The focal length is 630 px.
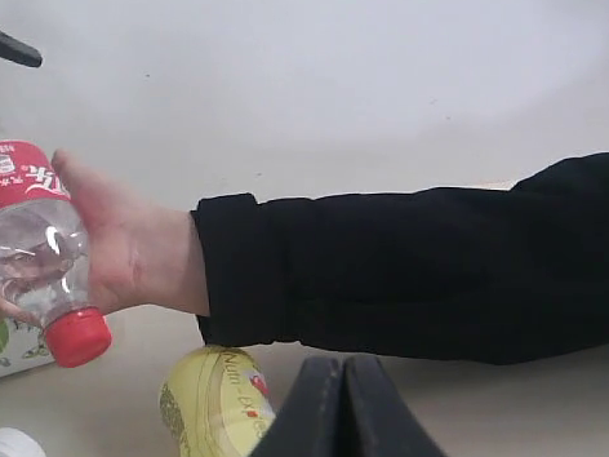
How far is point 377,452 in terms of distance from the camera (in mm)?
83

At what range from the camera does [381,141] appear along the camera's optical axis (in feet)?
2.215

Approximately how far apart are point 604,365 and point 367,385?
0.378m

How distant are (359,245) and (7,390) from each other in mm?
312

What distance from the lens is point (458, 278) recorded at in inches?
13.99

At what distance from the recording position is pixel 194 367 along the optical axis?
378 mm

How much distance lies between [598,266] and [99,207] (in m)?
0.279

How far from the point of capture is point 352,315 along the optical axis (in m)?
0.364

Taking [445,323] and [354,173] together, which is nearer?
[445,323]

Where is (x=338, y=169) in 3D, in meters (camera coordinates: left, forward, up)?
(-0.038, 0.695, 0.064)

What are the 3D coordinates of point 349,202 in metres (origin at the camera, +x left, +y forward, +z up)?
(-0.026, 0.371, 0.016)

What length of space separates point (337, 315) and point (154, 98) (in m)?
0.391

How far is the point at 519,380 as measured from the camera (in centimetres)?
42.1

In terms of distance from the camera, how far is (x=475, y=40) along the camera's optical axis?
0.618 meters

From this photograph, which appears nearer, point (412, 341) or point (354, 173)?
point (412, 341)

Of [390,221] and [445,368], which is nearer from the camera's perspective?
[390,221]

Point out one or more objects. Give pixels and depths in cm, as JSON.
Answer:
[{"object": "yellow bottle", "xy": [217, 418], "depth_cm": 33.6}]

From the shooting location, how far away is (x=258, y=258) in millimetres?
357
